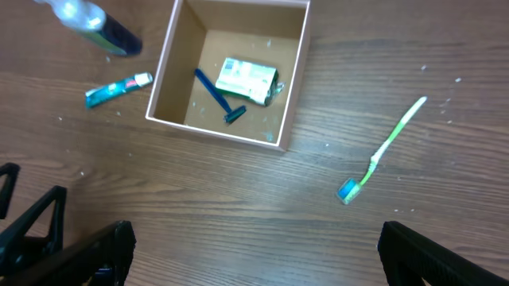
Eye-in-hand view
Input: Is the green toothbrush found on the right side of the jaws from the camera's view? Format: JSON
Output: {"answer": true}
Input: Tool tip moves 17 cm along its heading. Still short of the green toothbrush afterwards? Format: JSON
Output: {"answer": true}
